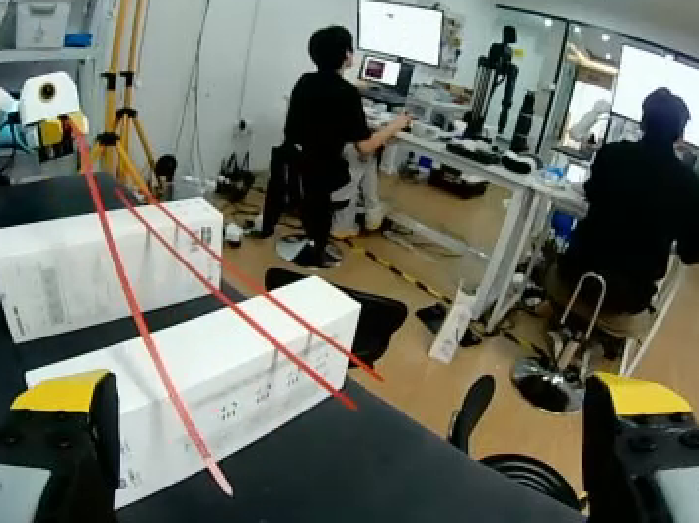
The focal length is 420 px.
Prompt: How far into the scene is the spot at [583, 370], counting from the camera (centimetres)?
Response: 160.8cm

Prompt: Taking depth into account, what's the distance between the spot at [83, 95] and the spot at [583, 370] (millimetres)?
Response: 2879mm

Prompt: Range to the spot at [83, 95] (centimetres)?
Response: 183.1cm

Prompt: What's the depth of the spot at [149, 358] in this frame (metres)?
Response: 0.262m

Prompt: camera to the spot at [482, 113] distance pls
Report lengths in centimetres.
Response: 366.9cm

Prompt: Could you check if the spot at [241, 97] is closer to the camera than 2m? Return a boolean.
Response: false

